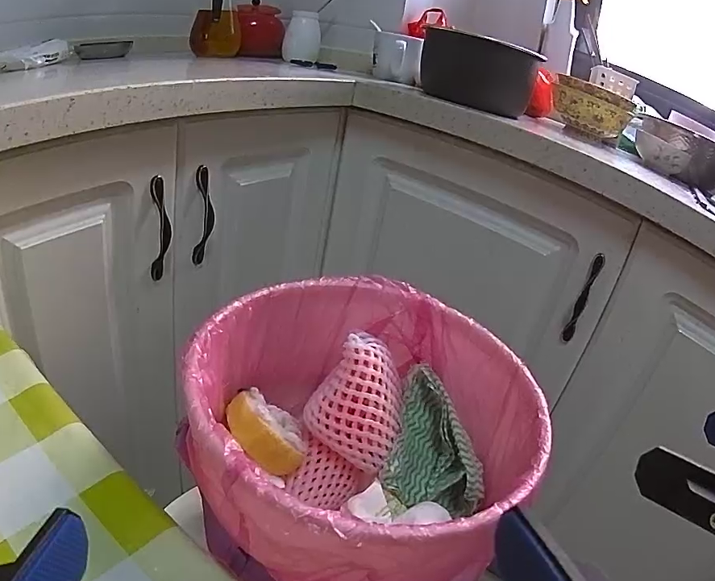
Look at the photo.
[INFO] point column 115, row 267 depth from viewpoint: 51.0cm.
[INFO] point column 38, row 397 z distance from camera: 31.5cm.
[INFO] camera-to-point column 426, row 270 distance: 74.9cm.
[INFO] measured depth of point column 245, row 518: 22.2cm.
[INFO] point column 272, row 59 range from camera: 91.6cm.
